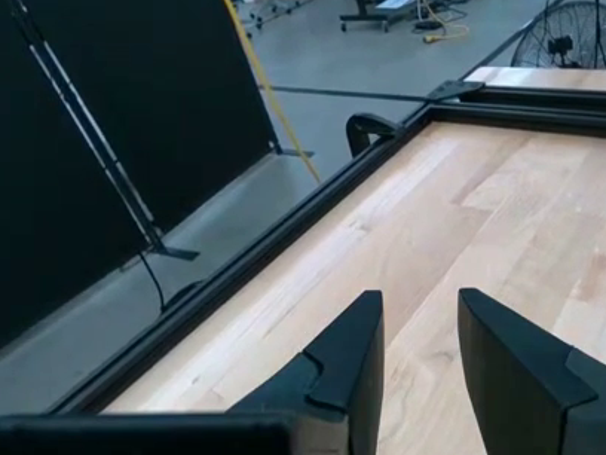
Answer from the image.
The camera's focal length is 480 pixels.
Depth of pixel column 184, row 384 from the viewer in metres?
0.38 m

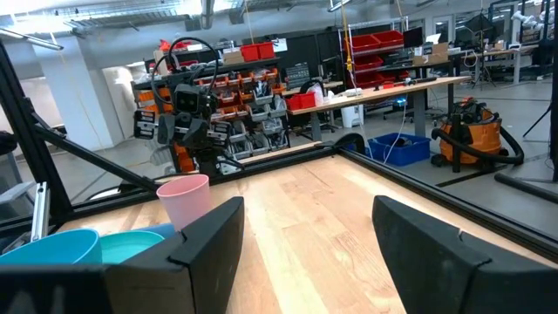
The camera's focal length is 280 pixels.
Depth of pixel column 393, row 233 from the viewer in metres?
0.09 m

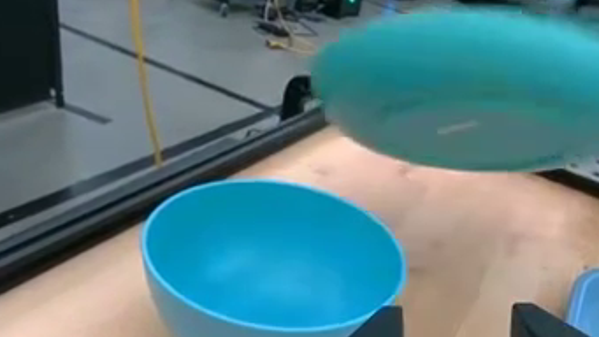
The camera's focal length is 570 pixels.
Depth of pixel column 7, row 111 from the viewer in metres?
2.55 m

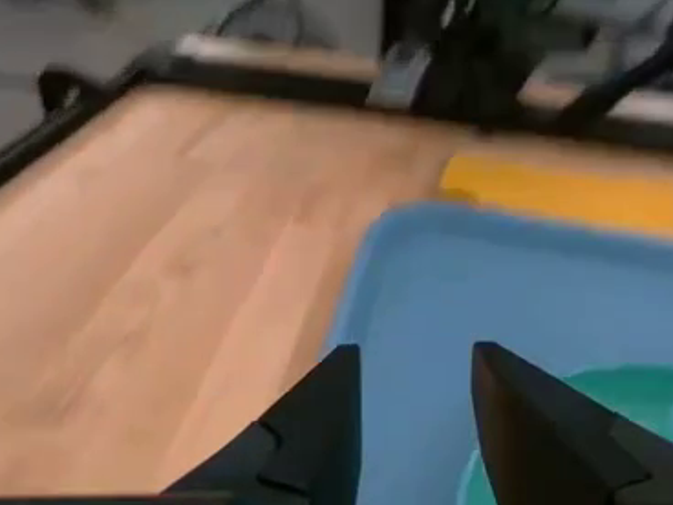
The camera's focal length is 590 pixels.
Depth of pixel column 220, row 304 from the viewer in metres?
0.42 m

